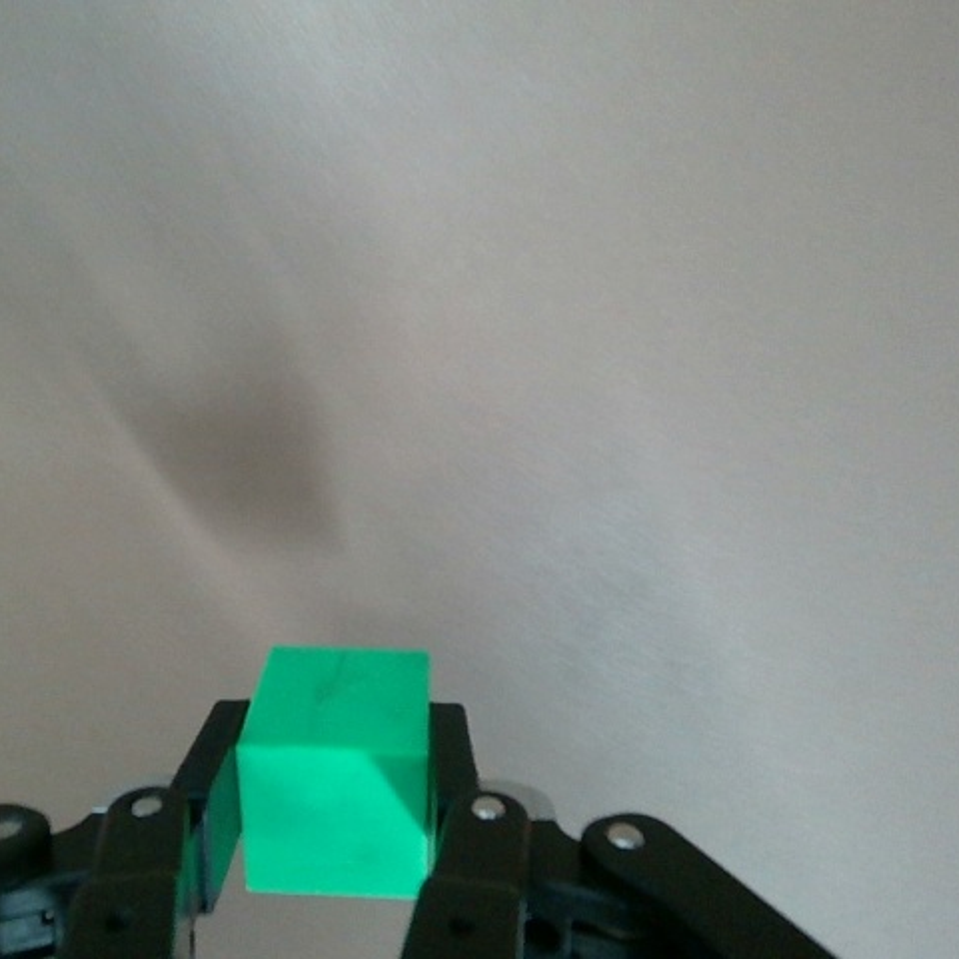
In reality, the green cube is 0.03 m wide.
The scene depth at the green cube is 0.13 m.
